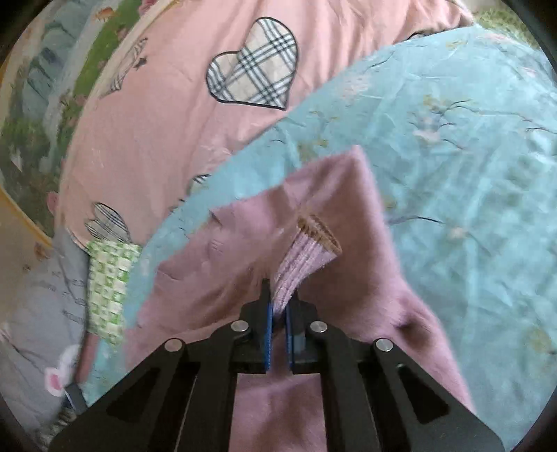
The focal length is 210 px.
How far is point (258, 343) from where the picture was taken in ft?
0.233

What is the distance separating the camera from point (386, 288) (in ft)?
0.349

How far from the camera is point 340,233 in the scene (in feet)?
0.527

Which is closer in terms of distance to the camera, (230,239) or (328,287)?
(328,287)

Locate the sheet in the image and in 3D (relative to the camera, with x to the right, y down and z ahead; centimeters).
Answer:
(452, 174), at (14.3, -4.5, 12.5)

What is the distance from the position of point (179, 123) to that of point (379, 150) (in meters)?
0.367

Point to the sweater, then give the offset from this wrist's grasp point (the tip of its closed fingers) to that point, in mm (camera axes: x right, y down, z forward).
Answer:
[209,278], offset (-92, 30, 144)

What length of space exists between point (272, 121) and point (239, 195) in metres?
0.173

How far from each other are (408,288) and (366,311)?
29 mm

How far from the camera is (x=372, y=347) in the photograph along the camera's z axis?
0.206ft

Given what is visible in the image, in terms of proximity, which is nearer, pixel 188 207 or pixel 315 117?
pixel 315 117

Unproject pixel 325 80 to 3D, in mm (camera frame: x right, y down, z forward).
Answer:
(94, -287, 331)

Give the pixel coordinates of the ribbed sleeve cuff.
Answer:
[306, 253]

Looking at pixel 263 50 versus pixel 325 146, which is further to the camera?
pixel 263 50

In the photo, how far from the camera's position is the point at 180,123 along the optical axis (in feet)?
1.176

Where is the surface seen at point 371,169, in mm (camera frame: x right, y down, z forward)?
(94, -60, 193)

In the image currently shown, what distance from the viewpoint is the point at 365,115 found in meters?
0.219

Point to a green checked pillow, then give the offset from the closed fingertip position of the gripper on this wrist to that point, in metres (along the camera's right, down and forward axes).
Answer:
[108, 285], offset (-0.530, 0.140, 0.370)

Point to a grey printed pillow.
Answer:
(41, 295)

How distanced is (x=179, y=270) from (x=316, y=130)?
1.007ft

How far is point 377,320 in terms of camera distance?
0.099 metres

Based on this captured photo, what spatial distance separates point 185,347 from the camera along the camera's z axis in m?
0.064
